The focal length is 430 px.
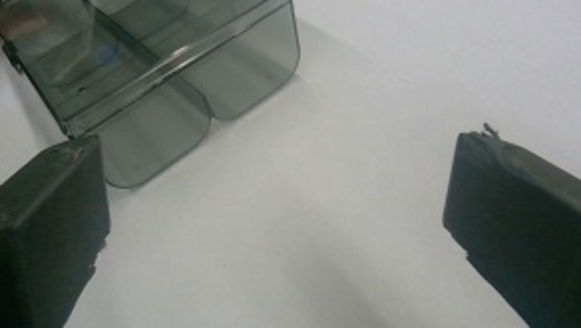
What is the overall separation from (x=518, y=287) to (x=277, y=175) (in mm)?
123

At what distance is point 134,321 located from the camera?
160mm

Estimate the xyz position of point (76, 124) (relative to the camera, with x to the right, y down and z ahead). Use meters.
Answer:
(-0.092, -0.017, 0.176)

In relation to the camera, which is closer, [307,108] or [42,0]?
[307,108]

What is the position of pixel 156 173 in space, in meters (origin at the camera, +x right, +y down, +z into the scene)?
(-0.067, 0.005, 0.208)

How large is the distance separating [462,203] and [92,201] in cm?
7.8

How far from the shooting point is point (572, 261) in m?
0.07

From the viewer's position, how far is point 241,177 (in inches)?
7.79

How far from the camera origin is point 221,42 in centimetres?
19.8

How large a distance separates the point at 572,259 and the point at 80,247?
8.4 centimetres

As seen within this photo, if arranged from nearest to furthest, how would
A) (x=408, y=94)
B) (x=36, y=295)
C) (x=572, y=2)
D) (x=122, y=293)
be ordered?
(x=36, y=295) → (x=122, y=293) → (x=408, y=94) → (x=572, y=2)

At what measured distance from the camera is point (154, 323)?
0.520 feet

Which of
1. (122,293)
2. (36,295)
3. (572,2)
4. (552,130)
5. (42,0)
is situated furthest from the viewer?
(42,0)

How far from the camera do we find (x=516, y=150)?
90 millimetres

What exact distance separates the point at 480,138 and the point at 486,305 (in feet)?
0.26

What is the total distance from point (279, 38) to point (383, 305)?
0.13m

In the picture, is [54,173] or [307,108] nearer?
[54,173]

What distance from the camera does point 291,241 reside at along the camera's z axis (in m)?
0.17

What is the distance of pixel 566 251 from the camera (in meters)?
0.07

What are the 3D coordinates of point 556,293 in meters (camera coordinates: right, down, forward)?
(0.043, 0.021, 0.075)

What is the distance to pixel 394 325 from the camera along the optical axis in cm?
14.7

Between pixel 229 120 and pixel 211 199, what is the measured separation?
0.166 feet
